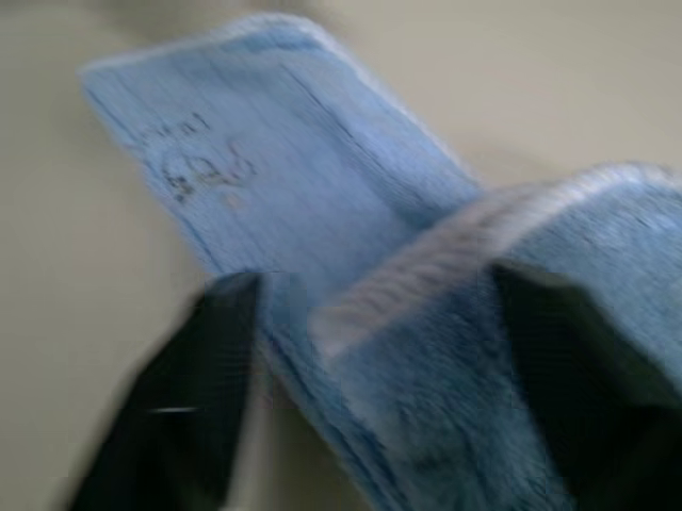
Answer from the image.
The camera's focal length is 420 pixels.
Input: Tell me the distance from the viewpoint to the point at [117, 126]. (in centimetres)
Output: 15.9 centimetres
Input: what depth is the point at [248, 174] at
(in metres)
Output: 0.145 metres
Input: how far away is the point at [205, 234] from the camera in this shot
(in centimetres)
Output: 13.2 centimetres
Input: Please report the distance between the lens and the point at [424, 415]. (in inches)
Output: 3.6 inches
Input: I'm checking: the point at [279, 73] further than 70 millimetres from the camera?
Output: Yes
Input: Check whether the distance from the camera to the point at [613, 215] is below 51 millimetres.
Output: No
